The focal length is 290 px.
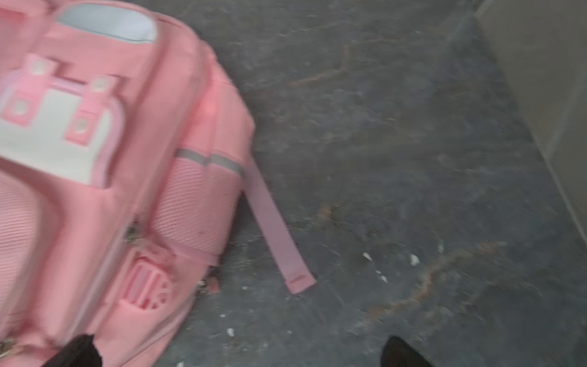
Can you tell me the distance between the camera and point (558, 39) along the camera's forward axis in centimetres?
45.5

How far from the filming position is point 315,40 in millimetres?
430

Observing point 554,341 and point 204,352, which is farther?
point 554,341

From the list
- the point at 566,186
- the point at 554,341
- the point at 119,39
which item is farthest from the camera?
the point at 566,186

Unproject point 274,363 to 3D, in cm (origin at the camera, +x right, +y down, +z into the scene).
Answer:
(-1.9, 14.9, 26.0)

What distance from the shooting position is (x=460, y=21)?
49.6cm

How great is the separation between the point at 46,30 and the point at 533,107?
586 millimetres

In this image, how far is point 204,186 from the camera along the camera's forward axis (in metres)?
0.25

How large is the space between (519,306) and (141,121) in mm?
390

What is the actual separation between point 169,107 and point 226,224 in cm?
11.0

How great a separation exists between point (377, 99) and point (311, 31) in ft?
0.45

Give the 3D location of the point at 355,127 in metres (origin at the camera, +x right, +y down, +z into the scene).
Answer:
(0.072, -0.065, 0.380)

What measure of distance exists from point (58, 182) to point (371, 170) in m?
0.31

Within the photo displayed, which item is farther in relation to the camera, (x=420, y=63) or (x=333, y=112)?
(x=420, y=63)

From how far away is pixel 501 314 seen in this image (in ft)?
1.05

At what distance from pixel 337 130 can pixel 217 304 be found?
0.23 metres

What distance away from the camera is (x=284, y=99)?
0.38 m

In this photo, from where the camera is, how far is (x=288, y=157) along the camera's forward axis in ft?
1.13

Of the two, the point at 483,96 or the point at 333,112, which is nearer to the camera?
the point at 333,112

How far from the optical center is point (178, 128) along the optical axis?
0.25 meters

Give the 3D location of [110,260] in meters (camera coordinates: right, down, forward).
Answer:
(-0.135, 0.053, 0.195)

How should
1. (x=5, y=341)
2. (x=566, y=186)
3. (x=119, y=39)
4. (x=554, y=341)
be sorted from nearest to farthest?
(x=5, y=341), (x=119, y=39), (x=554, y=341), (x=566, y=186)

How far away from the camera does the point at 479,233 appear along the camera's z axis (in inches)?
13.80
